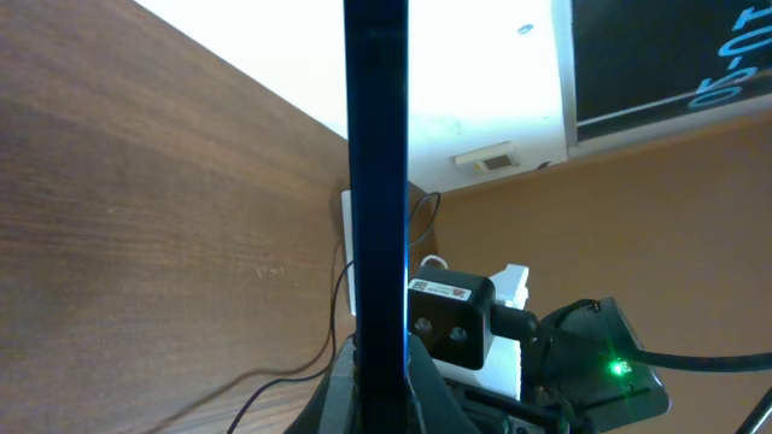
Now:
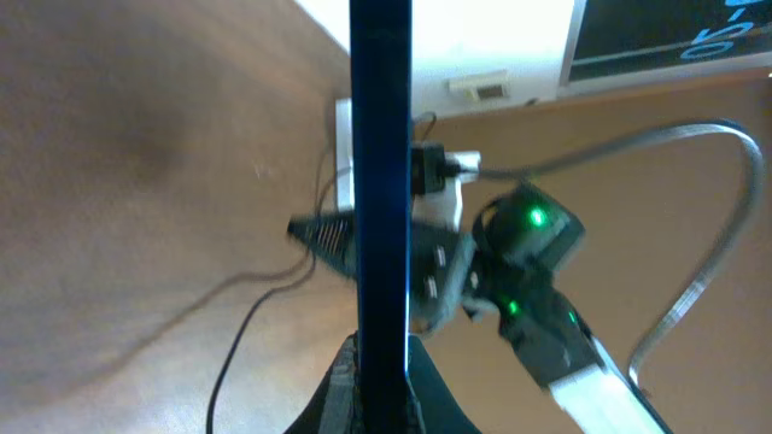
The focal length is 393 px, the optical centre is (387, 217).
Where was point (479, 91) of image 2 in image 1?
[486, 162]
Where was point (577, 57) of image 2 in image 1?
[580, 118]
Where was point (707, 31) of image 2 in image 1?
[709, 80]
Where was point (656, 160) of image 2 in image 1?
[687, 210]
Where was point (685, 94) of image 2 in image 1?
[704, 140]
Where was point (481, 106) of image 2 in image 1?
[493, 176]
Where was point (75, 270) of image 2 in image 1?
[61, 405]
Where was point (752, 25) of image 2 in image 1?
[756, 69]
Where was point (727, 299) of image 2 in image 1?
out of view
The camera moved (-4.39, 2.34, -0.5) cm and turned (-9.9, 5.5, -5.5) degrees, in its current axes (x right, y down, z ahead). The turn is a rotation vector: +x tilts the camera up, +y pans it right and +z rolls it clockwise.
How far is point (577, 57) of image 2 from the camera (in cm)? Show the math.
Same point in image 1: (580, 118)
Lens distortion: small
With the camera's turn undone = (580, 118) rotated by (9.9, -5.5, 5.5) degrees = (556, 66)
Shift in x = 556 - 577 = -21 px
Pixels from centre = 556 - 387 = 169 px
Depth = (focal length * move right - pixels from centre * move ahead) / shift = (393 * (-4.39) - 169 * (-0.5)) / (-21) = (-1725.27 - (-84.5)) / (-21) = -1640.77 / (-21) = 78.1 cm
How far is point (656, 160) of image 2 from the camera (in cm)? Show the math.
Same point in image 1: (687, 210)
Lens distortion: small
With the camera's turn undone = (687, 210) rotated by (9.9, -5.5, 5.5) degrees = (637, 170)
Shift in x = 637 - 656 = -19 px
Pixels from centre = 637 - 387 = 250 px
Depth = (focal length * move right - pixels from centre * move ahead) / shift = (393 * (-4.39) - 250 * (-0.5)) / (-19) = (-1725.27 - (-125)) / (-19) = -1600.27 / (-19) = 84.2 cm
